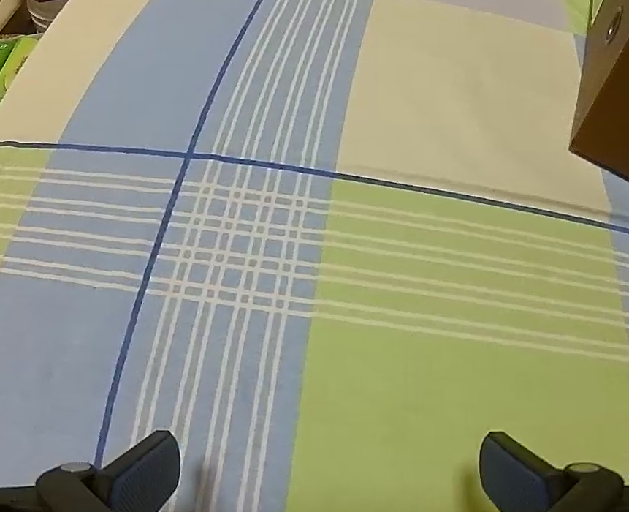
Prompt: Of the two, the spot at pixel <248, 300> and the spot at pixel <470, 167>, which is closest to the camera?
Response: spot at pixel <248, 300>

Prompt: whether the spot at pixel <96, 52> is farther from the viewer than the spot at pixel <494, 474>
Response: Yep

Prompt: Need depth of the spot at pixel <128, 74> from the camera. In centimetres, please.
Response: 29.0

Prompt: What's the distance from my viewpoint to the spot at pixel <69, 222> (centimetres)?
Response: 23.8

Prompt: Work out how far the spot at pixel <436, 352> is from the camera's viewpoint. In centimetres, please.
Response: 21.3

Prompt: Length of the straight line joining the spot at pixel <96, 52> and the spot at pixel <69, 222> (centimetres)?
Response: 12.9

